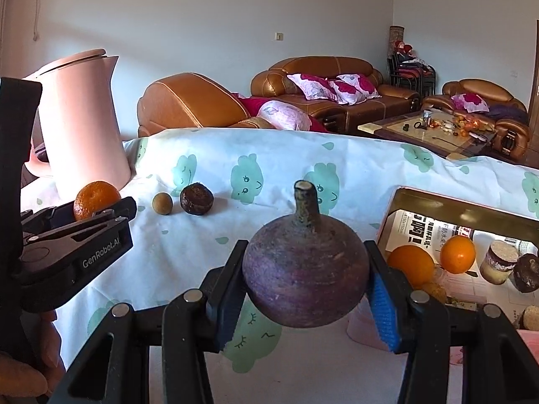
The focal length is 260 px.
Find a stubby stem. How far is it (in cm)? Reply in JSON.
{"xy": [306, 212], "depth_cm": 9.0}
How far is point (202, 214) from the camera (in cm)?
27.6
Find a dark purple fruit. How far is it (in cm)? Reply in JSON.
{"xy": [304, 262], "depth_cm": 8.4}
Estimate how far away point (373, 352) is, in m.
0.14
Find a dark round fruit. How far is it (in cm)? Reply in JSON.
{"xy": [195, 196], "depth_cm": 27.1}
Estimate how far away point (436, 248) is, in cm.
22.6
